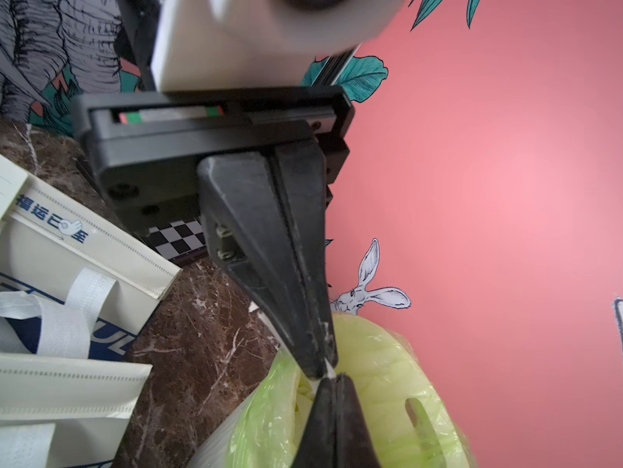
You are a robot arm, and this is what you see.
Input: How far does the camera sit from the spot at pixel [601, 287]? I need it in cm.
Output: ~35.7 cm
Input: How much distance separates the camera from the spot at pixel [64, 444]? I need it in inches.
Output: ~7.0 in
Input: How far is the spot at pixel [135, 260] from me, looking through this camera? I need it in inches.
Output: ~9.9 in
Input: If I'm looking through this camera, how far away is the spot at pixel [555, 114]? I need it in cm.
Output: ~42.3 cm
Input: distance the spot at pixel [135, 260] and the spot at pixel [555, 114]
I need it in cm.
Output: ~64.3 cm
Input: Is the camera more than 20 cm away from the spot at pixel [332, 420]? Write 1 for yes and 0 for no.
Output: 0
